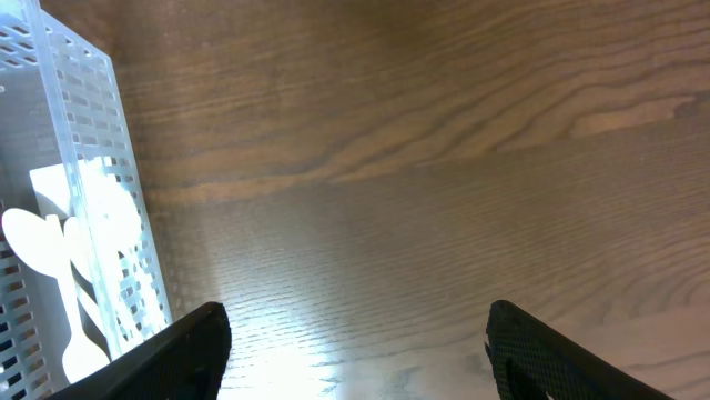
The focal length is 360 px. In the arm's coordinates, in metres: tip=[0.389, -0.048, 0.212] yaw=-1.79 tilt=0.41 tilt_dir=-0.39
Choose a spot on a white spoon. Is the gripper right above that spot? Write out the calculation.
White spoon: at (33, 235)
Where the gripper would land: (333, 231)
Offset right in the picture ≈ -0.239 m
Offset up in the picture ≈ -0.001 m
Picture right, in the arm's axes = (cos(yaw), sin(yaw)) = (cos(-1.79), sin(-1.79)) = (-0.217, -0.976)
Picture up, in the arm's axes = (-sin(yaw), cos(yaw)) = (0.976, -0.217)
Move = offset right × picture right + offset up × picture up = -0.239 × (-0.217, -0.976) + (-0.001) × (0.976, -0.217) = (0.051, 0.233) m
New position = tip + move = (0.389, -0.048) + (0.051, 0.233) = (0.440, 0.185) m
Length of the move = √(0.051² + 0.233²) = 0.239 m
Lined up (within 0.02 m)? 0.239 ≥ 0.02, so no
